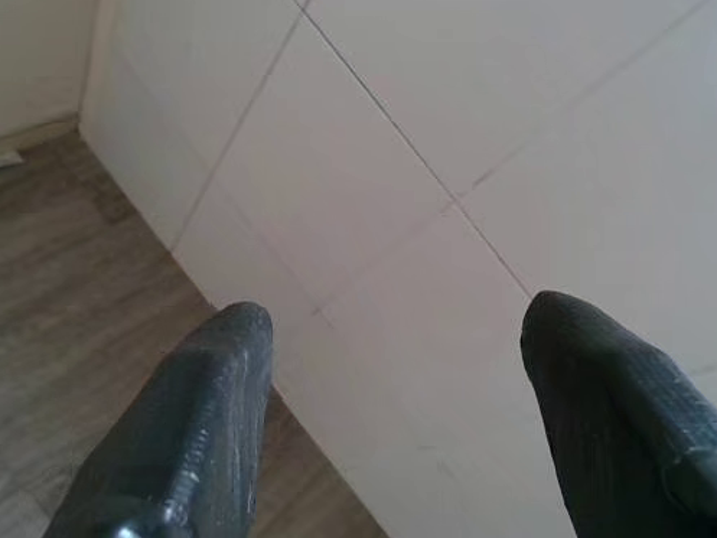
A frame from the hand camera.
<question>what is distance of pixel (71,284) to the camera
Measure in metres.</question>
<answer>around 0.785 metres</answer>
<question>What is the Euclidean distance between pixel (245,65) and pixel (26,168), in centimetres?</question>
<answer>around 45.0 centimetres</answer>
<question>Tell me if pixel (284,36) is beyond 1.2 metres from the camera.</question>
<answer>no</answer>
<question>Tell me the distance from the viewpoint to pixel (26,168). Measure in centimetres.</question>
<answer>around 81.4 centimetres</answer>
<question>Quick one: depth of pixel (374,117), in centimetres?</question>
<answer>around 47.8 centimetres</answer>
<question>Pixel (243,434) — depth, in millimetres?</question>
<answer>around 73 millimetres</answer>
